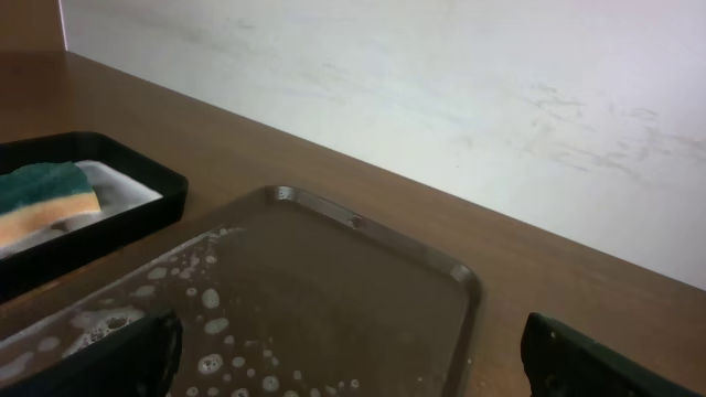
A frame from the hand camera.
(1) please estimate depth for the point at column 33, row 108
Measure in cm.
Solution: 55.8 cm
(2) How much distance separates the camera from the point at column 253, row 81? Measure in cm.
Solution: 70.1 cm
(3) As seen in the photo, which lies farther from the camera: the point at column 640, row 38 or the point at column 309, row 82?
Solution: the point at column 309, row 82
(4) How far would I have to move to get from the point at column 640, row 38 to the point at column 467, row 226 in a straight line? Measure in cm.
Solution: 32.8 cm
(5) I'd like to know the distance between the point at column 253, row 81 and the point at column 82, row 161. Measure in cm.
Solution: 34.5 cm
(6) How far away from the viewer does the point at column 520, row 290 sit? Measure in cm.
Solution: 42.3 cm
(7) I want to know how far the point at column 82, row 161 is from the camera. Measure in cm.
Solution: 44.9 cm
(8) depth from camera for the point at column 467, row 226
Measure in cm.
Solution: 53.7 cm
